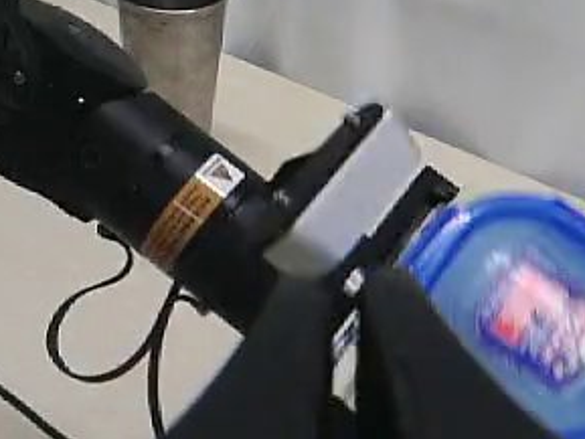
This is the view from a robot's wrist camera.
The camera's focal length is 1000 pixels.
Estimate the camera's range to the surface at [420, 213]. (in cm) A rough figure will do.
38 centimetres

How far away from the viewer does the surface at [519, 150] sit, in cm? A rough figure will do.
86 centimetres

I need to know which of the surface at [247, 110] and the surface at [456, 397] is farther from the camera.
the surface at [247, 110]

depth from camera for the surface at [239, 215]
(in cm) A rough figure will do.
39 centimetres

